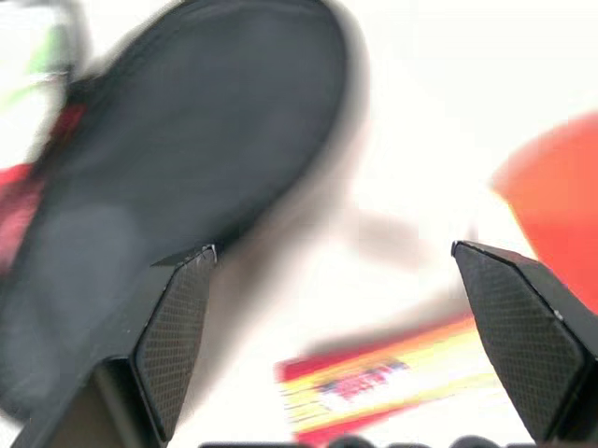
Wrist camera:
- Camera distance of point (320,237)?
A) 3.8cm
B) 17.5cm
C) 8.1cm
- B)
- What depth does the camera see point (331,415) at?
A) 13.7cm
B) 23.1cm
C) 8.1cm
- A)
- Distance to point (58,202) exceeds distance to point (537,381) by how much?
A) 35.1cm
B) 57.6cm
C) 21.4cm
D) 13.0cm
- D)
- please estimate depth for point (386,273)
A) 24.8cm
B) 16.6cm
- B)
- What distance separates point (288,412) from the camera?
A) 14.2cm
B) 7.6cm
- A)
